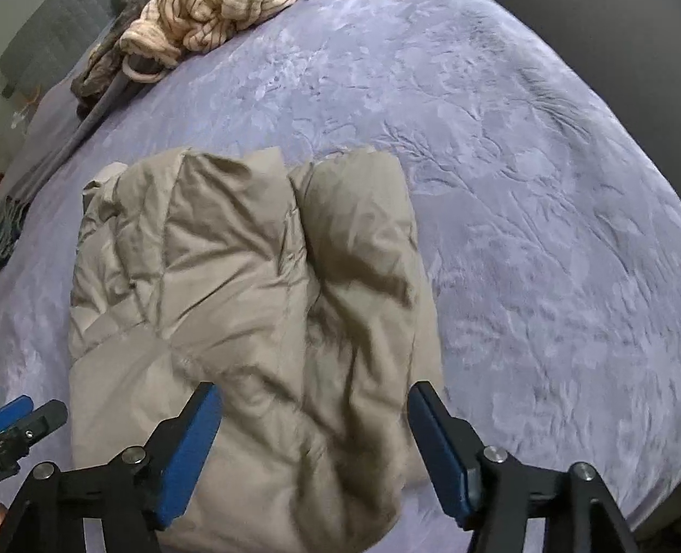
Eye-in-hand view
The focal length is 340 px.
What's the camera depth reading for the point at 120,376 in centimetres? Answer in JSON. -> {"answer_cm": 15}
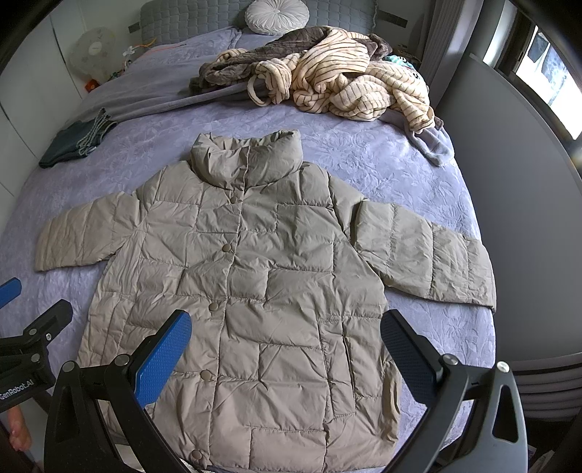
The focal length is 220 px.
What's the camera depth reading for the point at 285,371 in centimetres? Answer in JSON. -> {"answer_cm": 25}
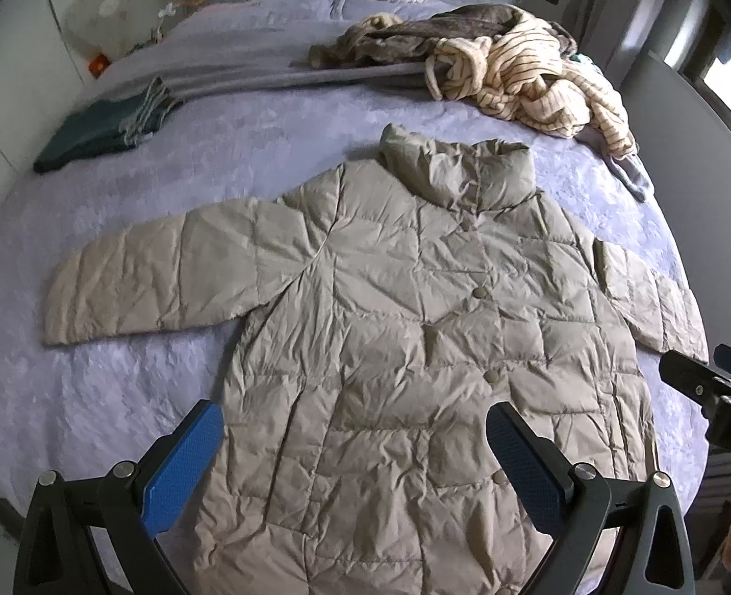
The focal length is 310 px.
What's the camera depth reading for the point at 495,67 in centimetres? Answer in JSON. -> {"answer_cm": 45}
